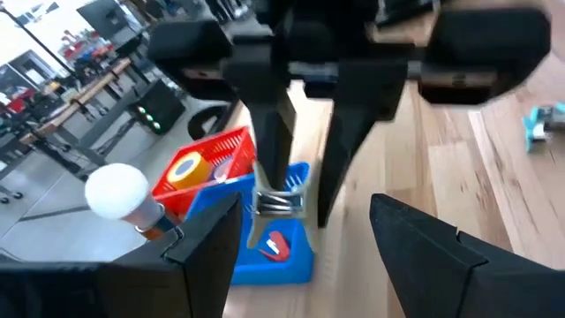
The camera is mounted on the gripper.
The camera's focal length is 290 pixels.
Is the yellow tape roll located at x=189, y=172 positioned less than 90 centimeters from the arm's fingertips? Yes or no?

Yes

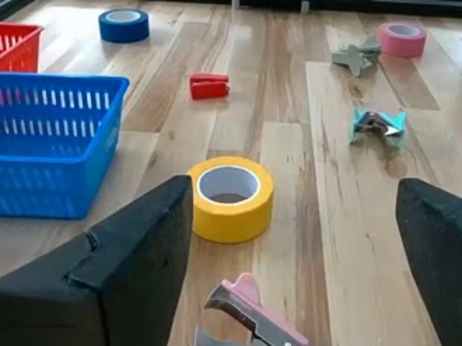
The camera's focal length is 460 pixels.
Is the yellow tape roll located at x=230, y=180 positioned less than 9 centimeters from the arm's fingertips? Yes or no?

No

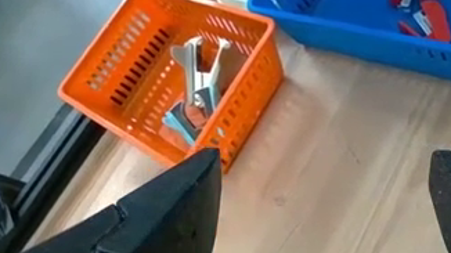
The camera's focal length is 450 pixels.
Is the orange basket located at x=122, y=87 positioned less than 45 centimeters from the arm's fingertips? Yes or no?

Yes

